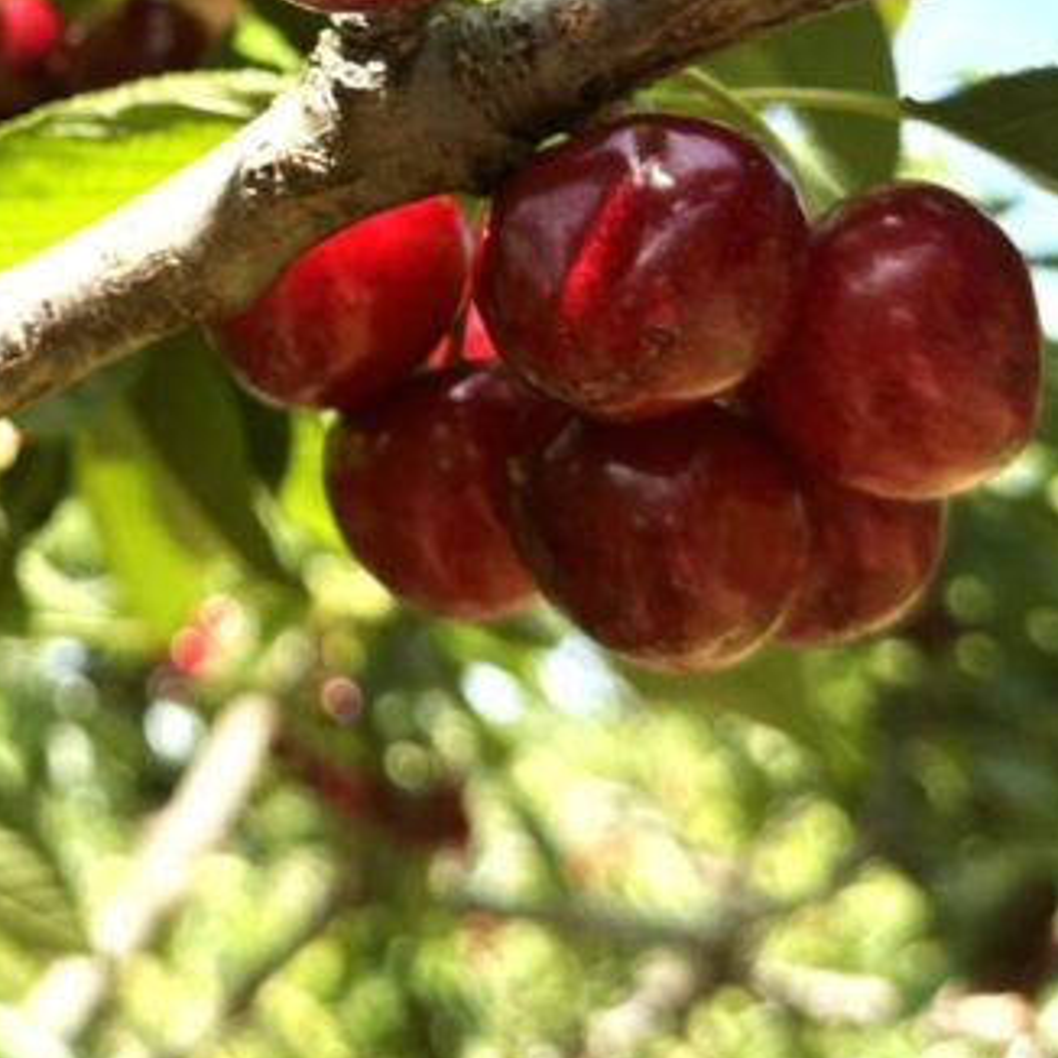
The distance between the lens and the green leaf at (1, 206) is 29 cm.
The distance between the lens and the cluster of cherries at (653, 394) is 26 cm.
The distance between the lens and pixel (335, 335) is 29 cm.
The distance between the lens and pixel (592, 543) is 27 cm.
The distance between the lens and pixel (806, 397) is 27 cm.
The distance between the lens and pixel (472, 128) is 25 cm.
